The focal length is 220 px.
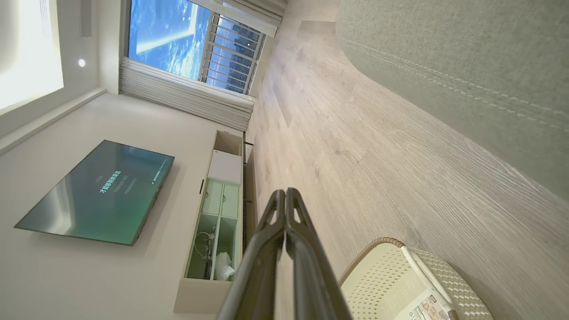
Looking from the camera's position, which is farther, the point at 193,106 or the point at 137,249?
the point at 193,106

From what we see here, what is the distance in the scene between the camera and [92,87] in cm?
328.6

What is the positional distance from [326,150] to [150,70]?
368.7 cm

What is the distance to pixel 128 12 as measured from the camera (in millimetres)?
3227

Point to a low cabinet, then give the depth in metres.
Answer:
(218, 213), 1.705 metres

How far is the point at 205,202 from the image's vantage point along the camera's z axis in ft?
5.803

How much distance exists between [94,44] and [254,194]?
334.2cm

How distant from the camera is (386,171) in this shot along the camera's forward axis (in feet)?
2.224

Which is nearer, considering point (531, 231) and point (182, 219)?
point (531, 231)

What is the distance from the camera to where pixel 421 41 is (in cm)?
22.6

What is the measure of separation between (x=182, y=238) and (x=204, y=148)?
5.081 ft

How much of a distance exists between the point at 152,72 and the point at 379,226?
13.273ft

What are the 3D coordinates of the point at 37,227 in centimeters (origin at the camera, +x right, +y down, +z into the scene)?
(-163.3, 44.3, 139.5)

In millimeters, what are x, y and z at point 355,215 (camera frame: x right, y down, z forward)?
(245, 189, 756)

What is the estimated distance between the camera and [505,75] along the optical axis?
151 millimetres

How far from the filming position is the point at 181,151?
2.834 meters

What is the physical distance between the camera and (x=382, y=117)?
74.6 centimetres

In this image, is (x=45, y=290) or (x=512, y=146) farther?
(x=45, y=290)

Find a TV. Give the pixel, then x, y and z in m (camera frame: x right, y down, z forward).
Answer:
[98,191], at (-1.527, 0.256, 1.792)
